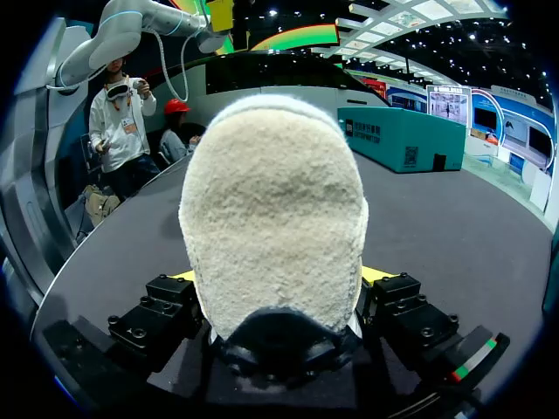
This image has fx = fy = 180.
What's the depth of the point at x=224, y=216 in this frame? roughly 54mm
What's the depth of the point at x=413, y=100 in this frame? roughly 4105mm
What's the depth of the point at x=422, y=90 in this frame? roughly 4203mm
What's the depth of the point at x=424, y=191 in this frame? roughly 258mm
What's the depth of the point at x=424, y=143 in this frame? roughly 313mm
